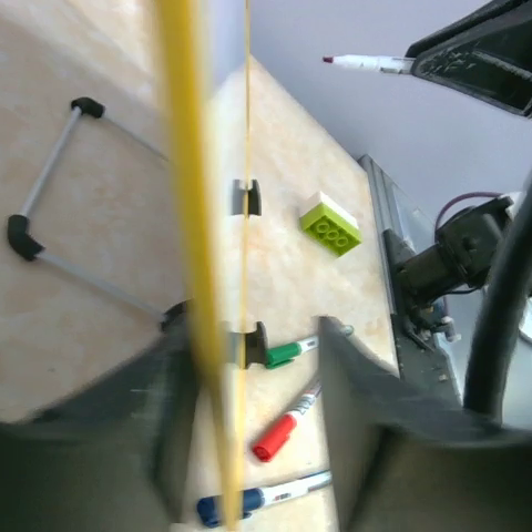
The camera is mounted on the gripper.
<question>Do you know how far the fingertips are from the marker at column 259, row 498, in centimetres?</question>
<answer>15.7 cm.</answer>
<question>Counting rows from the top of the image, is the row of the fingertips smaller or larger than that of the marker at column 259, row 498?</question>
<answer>Smaller.</answer>
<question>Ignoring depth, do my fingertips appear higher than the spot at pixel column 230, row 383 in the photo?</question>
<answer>Yes.</answer>
